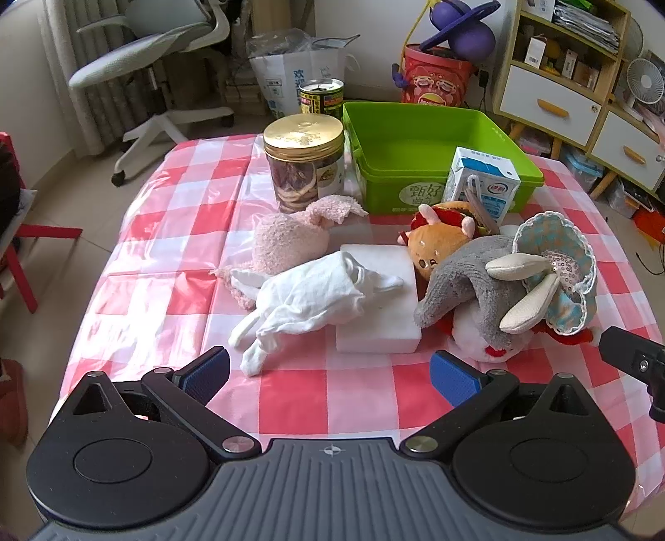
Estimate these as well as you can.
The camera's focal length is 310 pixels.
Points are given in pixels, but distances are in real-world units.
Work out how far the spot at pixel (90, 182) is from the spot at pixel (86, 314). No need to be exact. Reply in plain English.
The actual distance between the spot at pixel (90, 182) and the spot at pixel (86, 314) is close to 114 centimetres.
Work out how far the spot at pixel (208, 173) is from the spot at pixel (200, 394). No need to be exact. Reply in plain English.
The actual distance between the spot at pixel (208, 173) and the spot at pixel (200, 394) is close to 40 centimetres.
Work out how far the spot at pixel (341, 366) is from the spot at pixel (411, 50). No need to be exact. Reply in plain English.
The actual distance between the spot at pixel (341, 366) and the spot at pixel (411, 50) is close to 108 centimetres.
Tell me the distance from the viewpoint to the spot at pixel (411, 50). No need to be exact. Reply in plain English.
The spot at pixel (411, 50) is at a depth of 84 centimetres.
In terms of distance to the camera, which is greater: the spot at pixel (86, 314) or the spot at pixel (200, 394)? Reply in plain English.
From the camera's viewpoint, the farther of the spot at pixel (86, 314) and the spot at pixel (200, 394) is the spot at pixel (86, 314).
